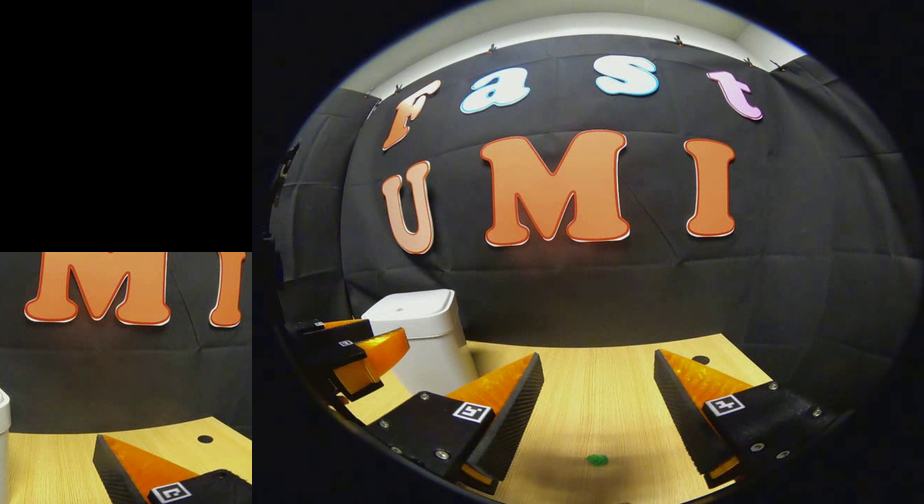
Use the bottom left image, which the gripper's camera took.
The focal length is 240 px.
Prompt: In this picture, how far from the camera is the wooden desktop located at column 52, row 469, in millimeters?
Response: around 546 mm

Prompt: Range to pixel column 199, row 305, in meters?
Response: around 0.621 m

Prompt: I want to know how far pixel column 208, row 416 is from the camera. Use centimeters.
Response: around 88.2 cm

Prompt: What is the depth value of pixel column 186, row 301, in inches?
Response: around 23.6 in

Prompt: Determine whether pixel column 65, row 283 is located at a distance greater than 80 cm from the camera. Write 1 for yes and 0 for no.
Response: 0

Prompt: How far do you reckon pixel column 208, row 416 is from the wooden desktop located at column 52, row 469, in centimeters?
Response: around 61.2 cm

